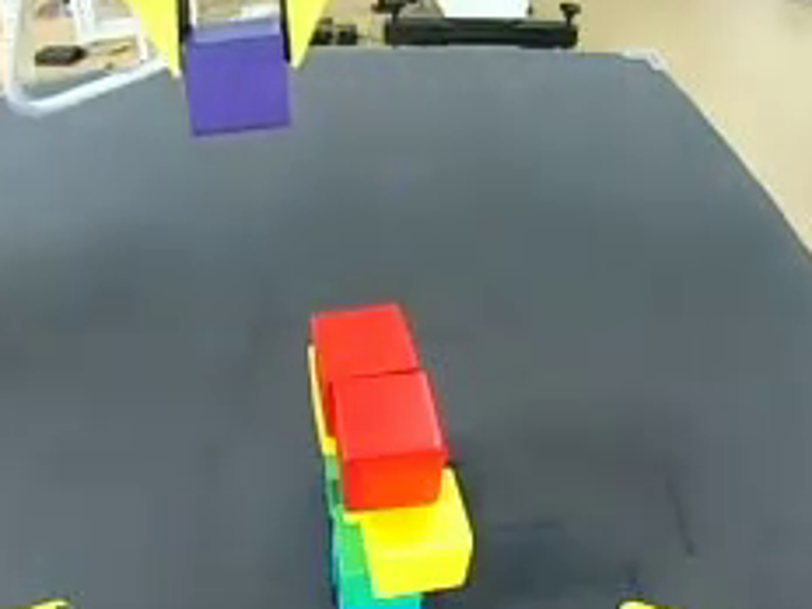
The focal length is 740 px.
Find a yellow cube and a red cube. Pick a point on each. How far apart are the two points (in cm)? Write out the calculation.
Yellow cube: at (414, 547), depth ≈ 22.1 cm
Red cube: at (393, 435), depth ≈ 21.4 cm
Offset across the image ≈ 3.6 cm
Depth offset = 22.1 - 21.4 = 0.7 cm
Distance = √(offset across the image² + depth offset²) = √(3.6² + 0.7²) = 3.7 cm
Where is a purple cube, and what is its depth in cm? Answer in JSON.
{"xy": [236, 57], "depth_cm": 20.8}
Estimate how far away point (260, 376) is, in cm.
39.0
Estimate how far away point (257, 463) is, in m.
0.349
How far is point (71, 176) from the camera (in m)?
0.536
